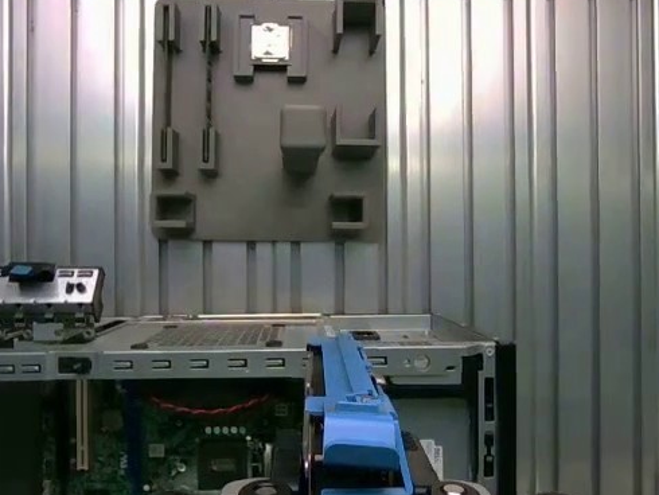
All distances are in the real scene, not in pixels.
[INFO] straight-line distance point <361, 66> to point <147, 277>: 27.0 cm
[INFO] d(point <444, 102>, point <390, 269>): 16.1 cm
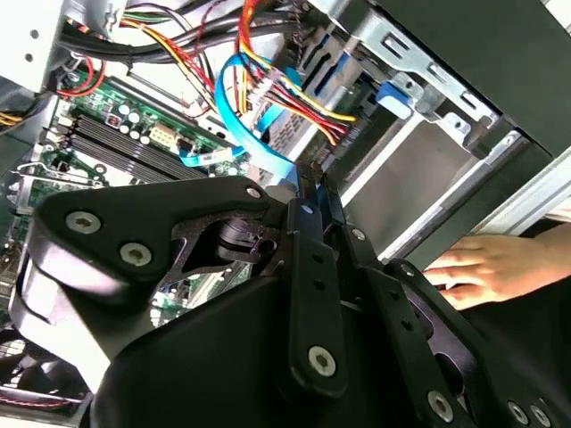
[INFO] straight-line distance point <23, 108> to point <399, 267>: 32.5 cm
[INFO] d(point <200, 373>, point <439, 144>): 22.5 cm
